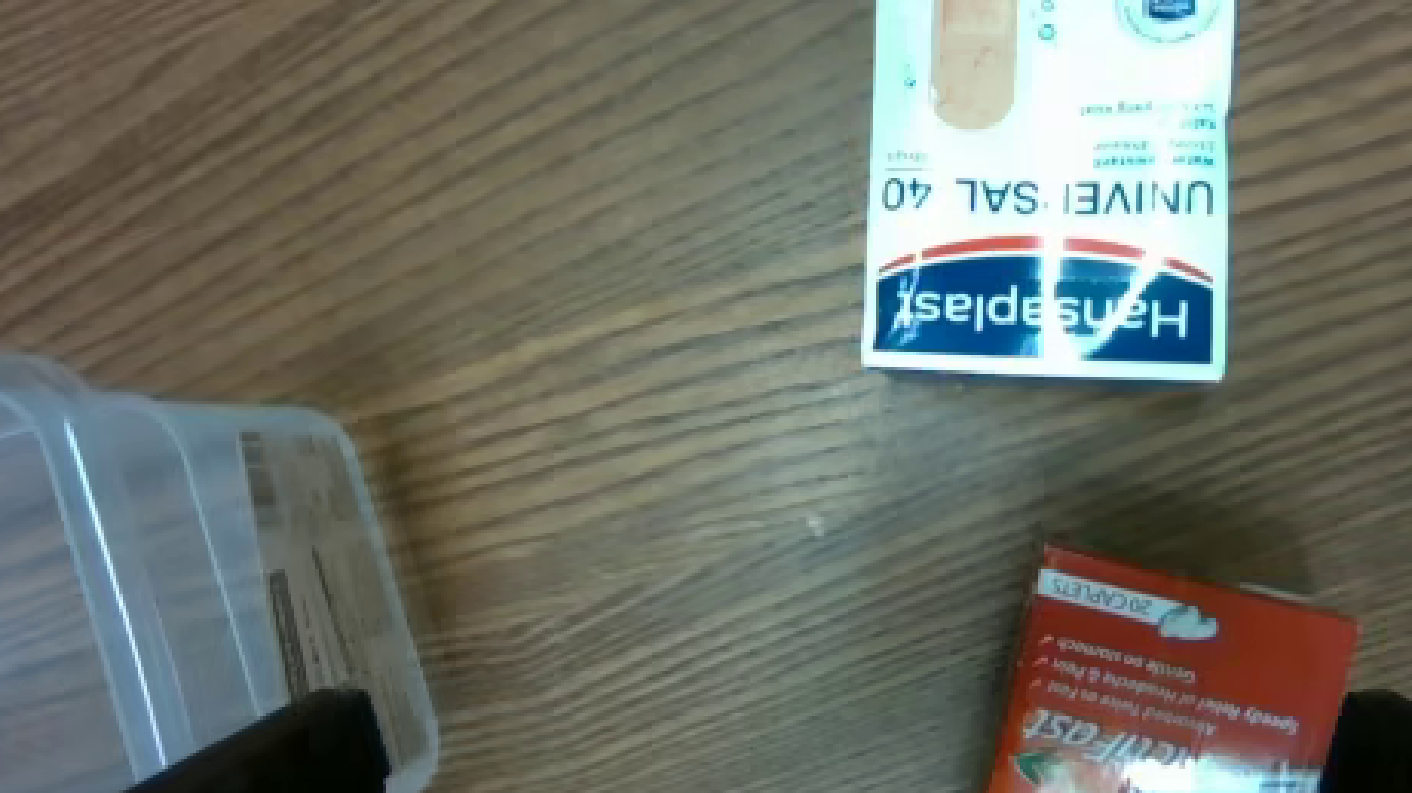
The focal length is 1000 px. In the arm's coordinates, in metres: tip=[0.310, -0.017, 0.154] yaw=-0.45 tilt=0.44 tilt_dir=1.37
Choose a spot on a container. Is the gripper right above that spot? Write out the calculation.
Container: pixel (130, 571)
Spot straight below the gripper: (915, 513)
Gap right in the image ≈ -0.134 m
Gap up in the image ≈ 0.000 m
Image right, in the arm's axes = (cos(yaw), sin(yaw)) = (cos(-0.45), sin(-0.45)) = (0.900, -0.435)
Image up, in the arm's axes = (-sin(yaw), cos(yaw)) = (0.435, 0.900)
Move = gap right × image right + gap up × image up = -0.134 × (0.900, -0.435) + 0.000 × (0.435, 0.900) = (-0.121, 0.058) m
Goal = tip + move = (0.310, -0.017) + (-0.121, 0.058) = (0.189, 0.041) m
Distance to move = √((-0.121)² + 0.058²) = 0.134 m
Lined up (within 0.02 m)? 0.134 ≥ 0.02, so no
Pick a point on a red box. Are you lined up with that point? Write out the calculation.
Red box: pixel (1177, 675)
Spot straight below the gripper: (915, 513)
Gap right in the image ≈ 0.059 m
Gap up in the image ≈ -0.030 m
Image right, in the arm's axes = (cos(yaw), sin(yaw)) = (cos(-0.45), sin(-0.45)) = (0.900, -0.435)
Image up, in the arm's axes = (-sin(yaw), cos(yaw)) = (0.435, 0.900)
Move = gap right × image right + gap up × image up = 0.059 × (0.900, -0.435) + (-0.030) × (0.435, 0.900) = (0.040, -0.053) m
Goal = tip + move = (0.310, -0.017) + (0.040, -0.053) = (0.350, -0.070) m
Distance to move = √(0.040² + (-0.053)²) = 0.066 m
Lined up (within 0.02 m)? 0.066 ≥ 0.02, so no
